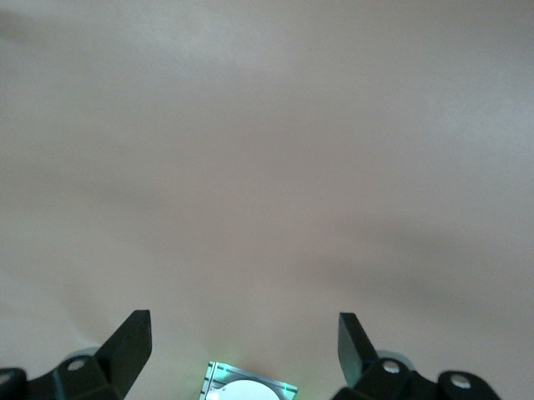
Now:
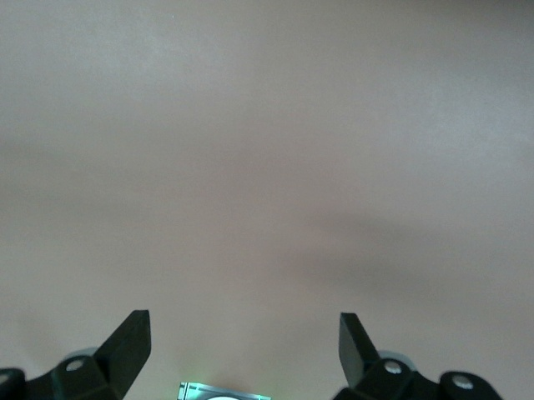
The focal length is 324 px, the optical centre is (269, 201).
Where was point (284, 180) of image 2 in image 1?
[326, 165]
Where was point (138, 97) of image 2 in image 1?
[185, 74]
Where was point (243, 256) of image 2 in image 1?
[278, 240]
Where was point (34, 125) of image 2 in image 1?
[87, 98]
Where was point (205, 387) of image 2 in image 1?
[232, 368]
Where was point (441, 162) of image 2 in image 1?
[501, 155]
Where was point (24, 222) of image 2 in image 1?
[73, 192]
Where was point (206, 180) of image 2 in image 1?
[247, 160]
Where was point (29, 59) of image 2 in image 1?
[87, 34]
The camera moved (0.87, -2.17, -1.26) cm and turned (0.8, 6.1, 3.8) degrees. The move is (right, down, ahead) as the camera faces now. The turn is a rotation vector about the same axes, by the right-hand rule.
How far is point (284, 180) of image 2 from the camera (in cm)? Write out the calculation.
Same point in image 1: (326, 165)
Lens distortion: small
Without the rotation = (326, 165) rotated by (-0.8, -6.1, -3.8) degrees = (289, 167)
Disparity in y = 167 - 180 = -13 px
Pixels from centre = 167 - 201 = -34 px
Depth = (focal length * move down - pixels from centre * move ahead) / disparity = (324 * (-2.17) - (-34) * (-1.26)) / (-13) = (-703.08 - 42.84) / (-13) = -745.92 / (-13) = 57.4 cm
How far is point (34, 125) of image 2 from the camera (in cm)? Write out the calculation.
Same point in image 1: (87, 98)
Lens distortion: small
Without the rotation = (87, 98) rotated by (-0.8, -6.1, -3.8) degrees = (33, 110)
Disparity in y = 110 - 125 = -15 px
Pixels from centre = 110 - 201 = -91 px
Depth = (focal length * move down - pixels from centre * move ahead) / disparity = (324 * (-2.17) - (-91) * (-1.26)) / (-15) = (-703.08 - 114.66) / (-15) = -817.74 / (-15) = 54.5 cm
